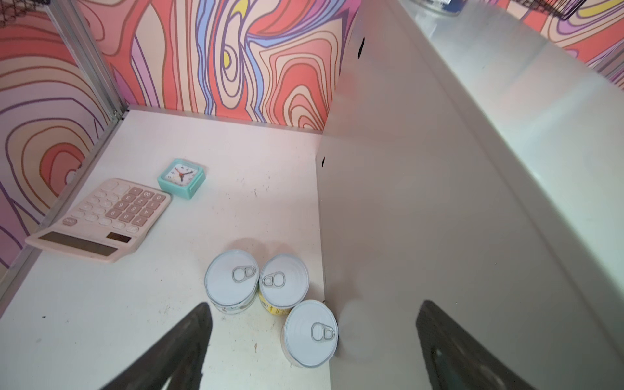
The width of the teal clock is 72 mm.
The calculator @ (102, 229) and the short can @ (232, 274) are 225 mm apart.
